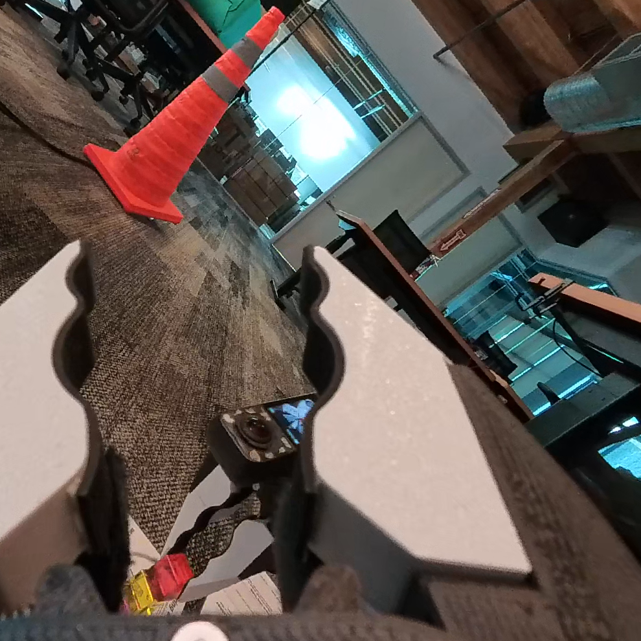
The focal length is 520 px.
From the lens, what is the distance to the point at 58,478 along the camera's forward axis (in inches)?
2.58

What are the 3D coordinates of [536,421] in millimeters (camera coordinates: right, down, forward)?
(356, 178, 1042)

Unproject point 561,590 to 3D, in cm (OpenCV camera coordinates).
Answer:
(2.6, 3.1, 6.9)

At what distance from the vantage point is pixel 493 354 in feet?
15.97

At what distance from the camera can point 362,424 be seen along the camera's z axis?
0.08 metres

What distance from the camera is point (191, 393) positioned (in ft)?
3.19

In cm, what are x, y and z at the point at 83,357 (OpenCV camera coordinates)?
(-4.7, 0.7, 9.4)

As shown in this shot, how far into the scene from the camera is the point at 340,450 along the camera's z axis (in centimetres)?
7.9

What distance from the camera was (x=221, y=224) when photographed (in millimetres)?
3424

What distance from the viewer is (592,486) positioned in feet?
6.15

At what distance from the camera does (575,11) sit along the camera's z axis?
511.1cm

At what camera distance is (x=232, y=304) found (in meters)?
1.89
